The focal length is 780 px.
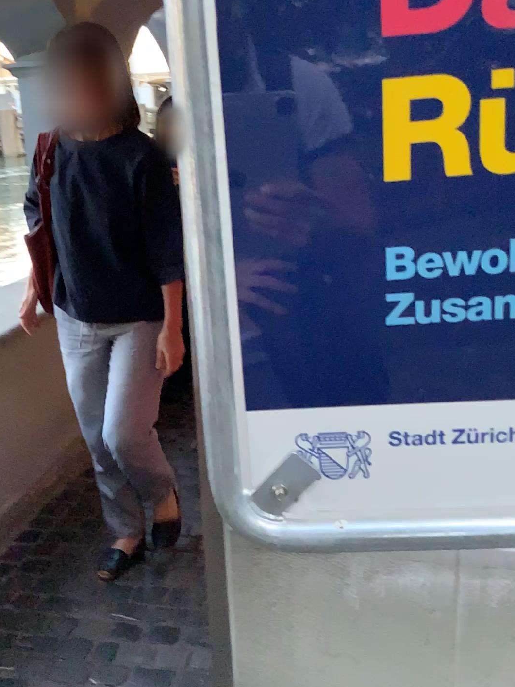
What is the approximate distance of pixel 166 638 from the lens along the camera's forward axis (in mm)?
2145

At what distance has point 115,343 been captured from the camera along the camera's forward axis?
7.29ft

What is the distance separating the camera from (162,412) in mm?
2295

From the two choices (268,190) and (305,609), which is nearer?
(268,190)

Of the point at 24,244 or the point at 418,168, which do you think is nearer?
the point at 418,168

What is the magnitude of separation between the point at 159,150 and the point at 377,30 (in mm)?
1607

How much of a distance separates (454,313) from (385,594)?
0.83 meters

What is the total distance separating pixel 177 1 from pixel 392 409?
351 mm

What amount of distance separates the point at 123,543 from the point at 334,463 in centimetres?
194

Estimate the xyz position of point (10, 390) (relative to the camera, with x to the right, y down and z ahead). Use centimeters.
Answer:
(-84, 16, 262)

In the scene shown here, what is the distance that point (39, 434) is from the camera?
284cm

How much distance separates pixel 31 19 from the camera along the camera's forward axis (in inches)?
122

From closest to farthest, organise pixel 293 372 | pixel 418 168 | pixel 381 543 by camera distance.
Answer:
pixel 418 168 < pixel 293 372 < pixel 381 543

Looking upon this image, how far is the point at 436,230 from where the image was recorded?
1.86 ft

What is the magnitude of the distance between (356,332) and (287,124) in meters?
0.16

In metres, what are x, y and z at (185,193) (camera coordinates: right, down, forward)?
(-0.10, -0.21, 1.09)

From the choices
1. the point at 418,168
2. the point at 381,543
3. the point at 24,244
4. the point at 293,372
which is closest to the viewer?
the point at 418,168

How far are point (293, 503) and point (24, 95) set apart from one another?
3222mm

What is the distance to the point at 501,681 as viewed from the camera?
129 cm

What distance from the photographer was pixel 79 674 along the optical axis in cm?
201

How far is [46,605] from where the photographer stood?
7.57 ft

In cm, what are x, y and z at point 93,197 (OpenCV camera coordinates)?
(-45, -40, 210)
